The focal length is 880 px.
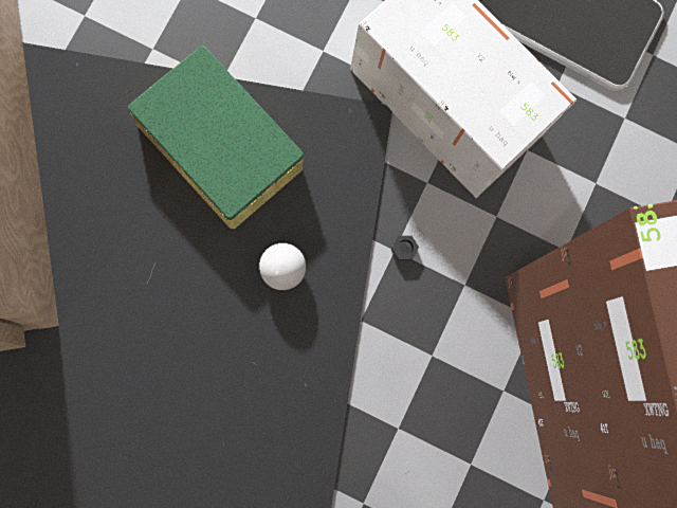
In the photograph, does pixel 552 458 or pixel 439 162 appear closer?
pixel 552 458

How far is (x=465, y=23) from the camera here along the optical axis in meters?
0.550

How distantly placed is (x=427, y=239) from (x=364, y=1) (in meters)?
0.177

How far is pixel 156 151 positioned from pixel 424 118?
0.601 feet

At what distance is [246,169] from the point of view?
0.566m

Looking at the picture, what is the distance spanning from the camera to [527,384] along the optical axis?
59.2cm

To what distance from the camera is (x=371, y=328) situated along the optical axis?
59.3cm

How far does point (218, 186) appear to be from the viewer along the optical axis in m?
0.563

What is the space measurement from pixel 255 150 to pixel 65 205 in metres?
0.136

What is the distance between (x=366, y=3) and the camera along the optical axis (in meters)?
0.630

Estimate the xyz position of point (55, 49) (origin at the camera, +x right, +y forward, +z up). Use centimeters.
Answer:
(-19.5, 60.9, 14.1)

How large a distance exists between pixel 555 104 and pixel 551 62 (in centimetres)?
9.9

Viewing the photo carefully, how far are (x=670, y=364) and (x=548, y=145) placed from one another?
0.277 metres

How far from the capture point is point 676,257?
14.98 inches

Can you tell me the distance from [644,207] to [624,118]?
0.871ft

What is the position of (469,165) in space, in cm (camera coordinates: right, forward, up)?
(8.5, 57.5, 5.8)

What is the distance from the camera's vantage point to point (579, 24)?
62.8 cm

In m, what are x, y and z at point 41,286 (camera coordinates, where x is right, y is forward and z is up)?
(-0.185, 0.552, -0.020)

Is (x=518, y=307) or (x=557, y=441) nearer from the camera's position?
(x=557, y=441)

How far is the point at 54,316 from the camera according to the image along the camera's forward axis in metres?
0.571
